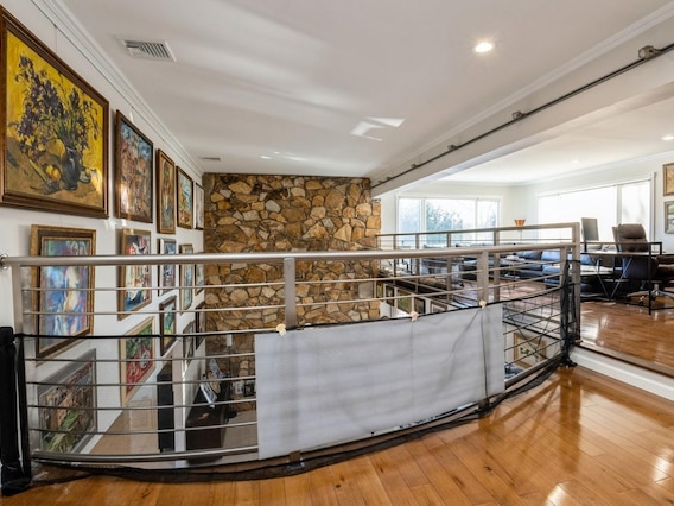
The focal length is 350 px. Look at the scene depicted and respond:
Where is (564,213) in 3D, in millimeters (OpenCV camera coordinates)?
(5005, -876, 7560)

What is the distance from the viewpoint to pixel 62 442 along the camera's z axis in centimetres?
193

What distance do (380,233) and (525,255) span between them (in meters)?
2.95

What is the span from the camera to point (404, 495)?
1.37 metres

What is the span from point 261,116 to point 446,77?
5.85 feet

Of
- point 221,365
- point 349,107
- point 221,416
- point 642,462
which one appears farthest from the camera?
point 221,365

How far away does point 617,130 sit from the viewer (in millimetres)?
4449

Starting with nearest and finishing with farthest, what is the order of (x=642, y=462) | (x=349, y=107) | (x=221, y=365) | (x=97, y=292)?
1. (x=642, y=462)
2. (x=97, y=292)
3. (x=349, y=107)
4. (x=221, y=365)

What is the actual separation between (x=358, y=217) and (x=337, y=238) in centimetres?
61

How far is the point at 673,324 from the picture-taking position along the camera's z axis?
3.34 meters

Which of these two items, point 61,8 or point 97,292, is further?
point 97,292

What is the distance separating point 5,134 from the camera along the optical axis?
4.97 ft

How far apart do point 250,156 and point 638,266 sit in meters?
5.24

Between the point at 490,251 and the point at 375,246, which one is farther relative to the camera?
the point at 375,246

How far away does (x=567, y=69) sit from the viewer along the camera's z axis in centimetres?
248

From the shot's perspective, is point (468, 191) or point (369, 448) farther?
point (468, 191)

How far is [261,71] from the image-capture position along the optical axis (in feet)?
8.42

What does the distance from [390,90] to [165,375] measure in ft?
11.6

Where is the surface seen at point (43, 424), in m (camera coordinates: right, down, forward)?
(-1.42, 0.83, 1.78)

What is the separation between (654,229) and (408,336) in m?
6.65

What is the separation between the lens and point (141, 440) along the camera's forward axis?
291 centimetres

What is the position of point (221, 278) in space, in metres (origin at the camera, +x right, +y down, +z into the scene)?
(-2.05, 0.45, 6.40)

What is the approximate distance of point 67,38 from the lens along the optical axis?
6.60ft
